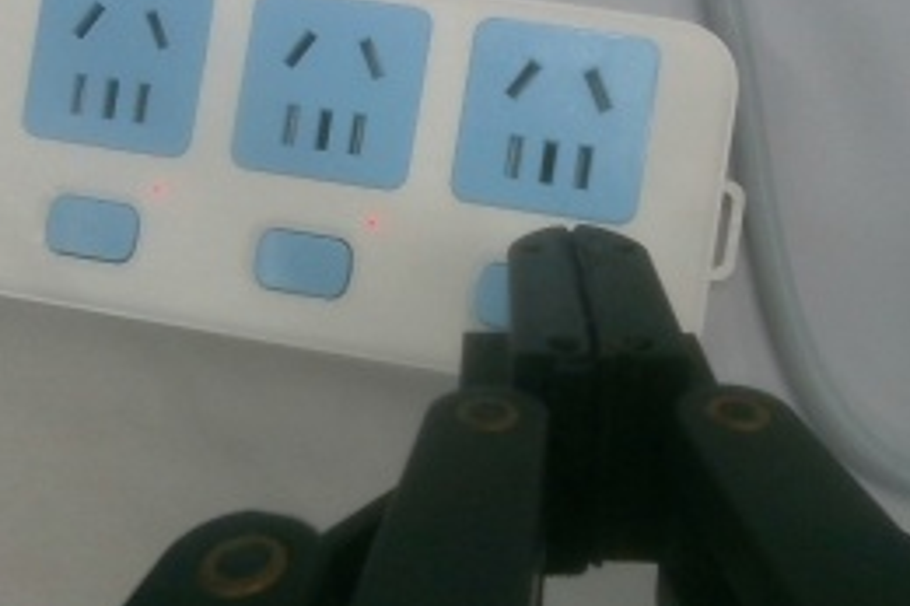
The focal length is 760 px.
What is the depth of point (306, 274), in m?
0.141
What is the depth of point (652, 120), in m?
0.138
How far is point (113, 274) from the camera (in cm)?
14.4
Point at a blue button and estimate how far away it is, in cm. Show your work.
Location: (306, 260)
Edge pixels: (256, 254), (349, 273)
Size in the image = √((349 − 256)² + (273 − 254)²) = 95 px
Actual size ≈ 1.8 cm
Depth = focal length × actual size / size in the image = 760 × 1.8 / 95 = 14.4 cm
